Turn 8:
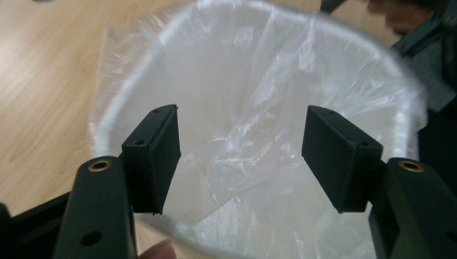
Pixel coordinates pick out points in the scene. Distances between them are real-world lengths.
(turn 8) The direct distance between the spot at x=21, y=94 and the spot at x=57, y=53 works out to 67 mm.
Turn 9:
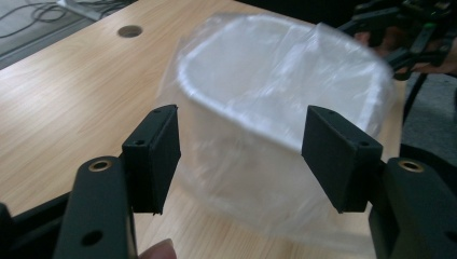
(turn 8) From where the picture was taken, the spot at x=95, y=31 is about 316 mm away.
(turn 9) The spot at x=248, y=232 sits 244 mm from the camera.
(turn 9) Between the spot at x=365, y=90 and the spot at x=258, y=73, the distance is 73 mm.
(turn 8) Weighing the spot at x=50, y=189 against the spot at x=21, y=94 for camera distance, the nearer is the spot at x=50, y=189.
